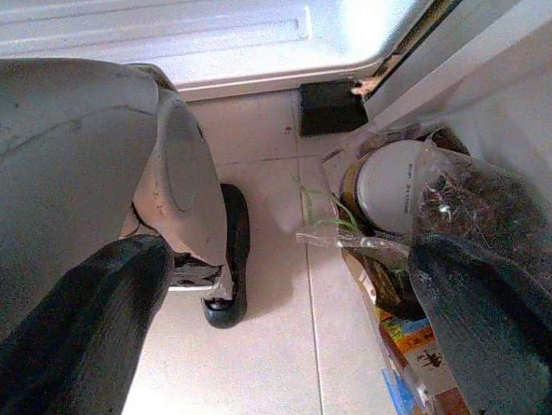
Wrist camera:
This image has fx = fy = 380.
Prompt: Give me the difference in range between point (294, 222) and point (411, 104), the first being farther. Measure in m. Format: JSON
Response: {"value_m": 0.242}

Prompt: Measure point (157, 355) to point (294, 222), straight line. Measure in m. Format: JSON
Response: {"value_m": 0.291}

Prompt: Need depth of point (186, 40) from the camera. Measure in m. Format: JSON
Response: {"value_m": 0.440}

